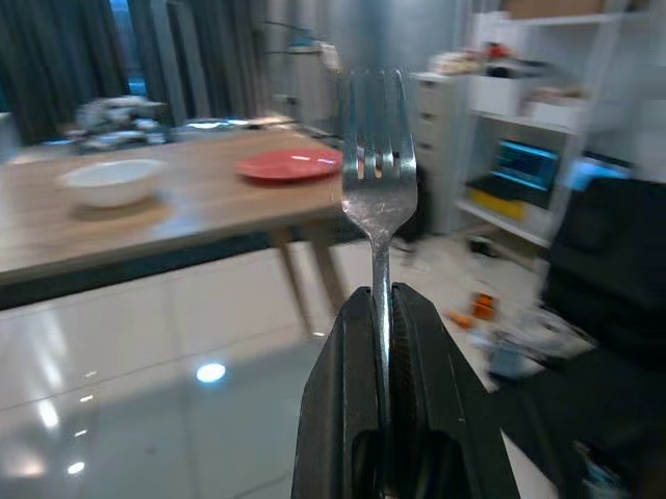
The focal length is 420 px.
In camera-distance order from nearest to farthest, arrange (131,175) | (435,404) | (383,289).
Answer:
(435,404) → (383,289) → (131,175)

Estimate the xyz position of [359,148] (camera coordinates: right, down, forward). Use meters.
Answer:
(0.009, -0.030, 0.137)

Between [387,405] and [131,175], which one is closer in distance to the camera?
[387,405]

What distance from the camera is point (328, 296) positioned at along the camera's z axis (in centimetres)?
78.7

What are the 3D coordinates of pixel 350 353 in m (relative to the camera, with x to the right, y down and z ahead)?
(0.003, 0.021, 0.077)

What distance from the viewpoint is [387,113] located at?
0.138m

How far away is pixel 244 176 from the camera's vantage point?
2.493ft

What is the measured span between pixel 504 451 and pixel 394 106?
0.108 meters

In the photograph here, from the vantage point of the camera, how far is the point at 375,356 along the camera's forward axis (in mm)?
79

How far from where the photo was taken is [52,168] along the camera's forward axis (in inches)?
34.34

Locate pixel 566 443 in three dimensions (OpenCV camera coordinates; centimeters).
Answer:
(51.8, 44.8, 92.9)

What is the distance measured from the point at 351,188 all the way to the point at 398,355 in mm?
63

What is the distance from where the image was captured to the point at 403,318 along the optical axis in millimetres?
86

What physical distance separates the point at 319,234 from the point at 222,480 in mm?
576

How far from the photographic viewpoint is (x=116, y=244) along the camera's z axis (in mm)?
497

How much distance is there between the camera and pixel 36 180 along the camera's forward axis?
31.68 inches

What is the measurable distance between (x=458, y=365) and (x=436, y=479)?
0.020m

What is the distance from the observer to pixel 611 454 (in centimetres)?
86.0

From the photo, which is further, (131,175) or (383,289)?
(131,175)

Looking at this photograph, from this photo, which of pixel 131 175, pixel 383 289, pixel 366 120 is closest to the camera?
pixel 383 289

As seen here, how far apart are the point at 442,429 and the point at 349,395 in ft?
0.051

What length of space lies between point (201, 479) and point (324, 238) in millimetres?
592

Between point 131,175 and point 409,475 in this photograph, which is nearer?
point 409,475
